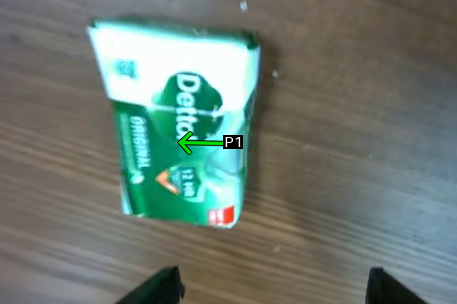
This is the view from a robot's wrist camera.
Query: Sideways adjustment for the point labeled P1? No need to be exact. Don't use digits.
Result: Four centimetres to the left
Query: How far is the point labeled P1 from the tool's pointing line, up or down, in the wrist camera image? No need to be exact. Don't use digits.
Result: Three centimetres up
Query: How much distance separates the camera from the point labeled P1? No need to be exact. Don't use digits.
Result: Twelve centimetres
